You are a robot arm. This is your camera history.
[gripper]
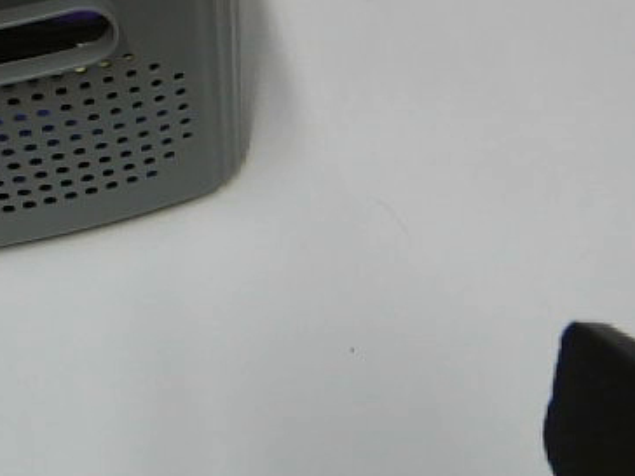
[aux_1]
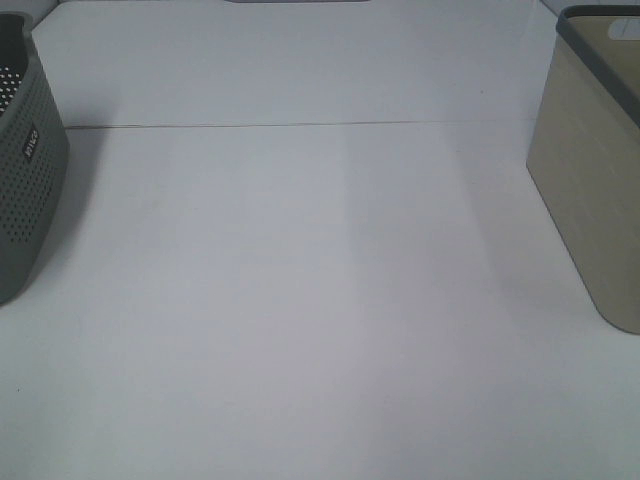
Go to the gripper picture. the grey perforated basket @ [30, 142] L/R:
Left.
